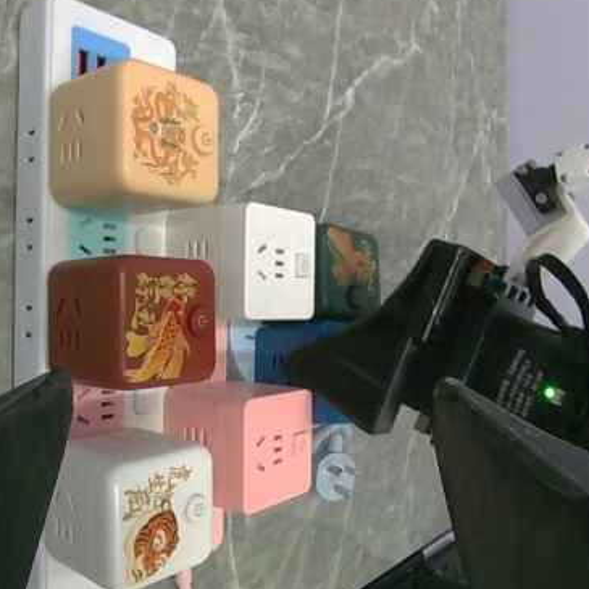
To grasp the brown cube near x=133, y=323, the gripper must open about 8 cm.
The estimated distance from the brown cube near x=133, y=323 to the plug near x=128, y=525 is 8 cm.
